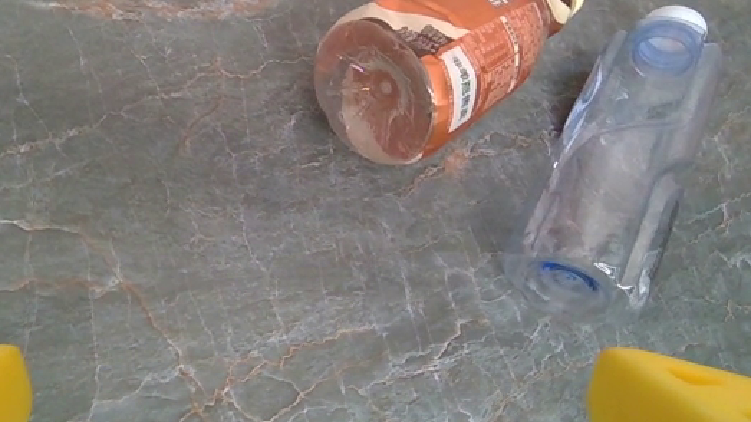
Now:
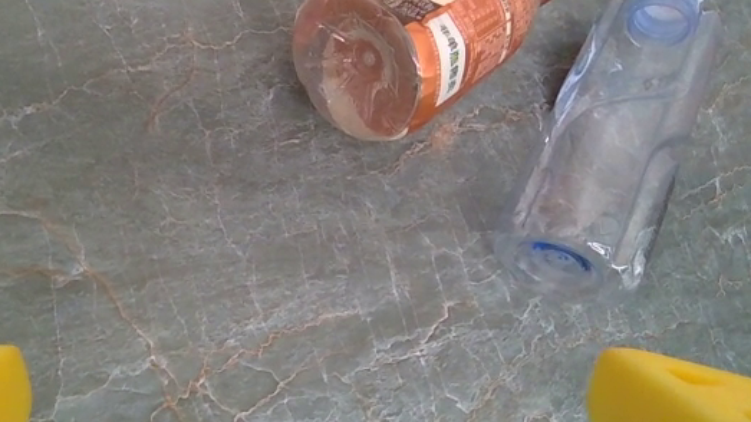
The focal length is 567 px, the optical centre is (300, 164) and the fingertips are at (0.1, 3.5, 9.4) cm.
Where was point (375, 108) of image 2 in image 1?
[391, 133]
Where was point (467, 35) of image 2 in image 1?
[478, 66]
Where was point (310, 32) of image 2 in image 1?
[331, 63]
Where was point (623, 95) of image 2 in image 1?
[629, 122]
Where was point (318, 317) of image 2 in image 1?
[336, 332]
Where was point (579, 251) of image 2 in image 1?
[586, 272]
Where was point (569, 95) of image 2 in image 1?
[576, 122]
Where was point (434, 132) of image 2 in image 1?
[447, 157]
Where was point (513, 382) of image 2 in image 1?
[523, 399]
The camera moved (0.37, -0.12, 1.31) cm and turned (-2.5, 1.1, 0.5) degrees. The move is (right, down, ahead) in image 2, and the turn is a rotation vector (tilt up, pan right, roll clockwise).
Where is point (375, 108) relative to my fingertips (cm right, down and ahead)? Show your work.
In image 1: (391, 133)
Lens distortion: small
Without the rotation = (391, 133) rotated by (2.5, -1.1, -0.5) degrees = (380, 107)
Disparity in x = 380 - 375 = 5 px, too small to triangulate
Depth by eye ≈ 18.9 cm
Right of the camera = (x - centre x) · depth / focal length = (375 - 300) · 18.9 / 567 = 2.5 cm
Down from the camera = (y - centre y) · depth / focal length = (108 - 164) · 18.9 / 567 = -1.9 cm
Offset = (right, down, depth) - fingertips = (2.5, -1.9, 18.9) - (0.1, 3.5, 9.4) = (2.4, -5.4, 9.5) cm
Between the fingers? no
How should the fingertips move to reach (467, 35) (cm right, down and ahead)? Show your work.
In image 1: (478, 66)
Lens distortion: small
Without the rotation = (478, 66) rotated by (2.5, -1.1, -0.5) degrees = (467, 39)
Disparity in y = 39 - 35 = 4 px, too small to triangulate
Depth by eye ≈ 18.0 cm
Right of the camera = (x - centre x) · depth / focal length = (467 - 300) · 18.0 / 567 = 5.3 cm
Down from the camera = (y - centre y) · depth / focal length = (35 - 164) · 18.0 / 567 = -4.1 cm
Offset = (right, down, depth) - fingertips = (5.3, -4.1, 18.0) - (0.1, 3.5, 9.4) = (5.2, -7.6, 8.6) cm
Between the fingers? no
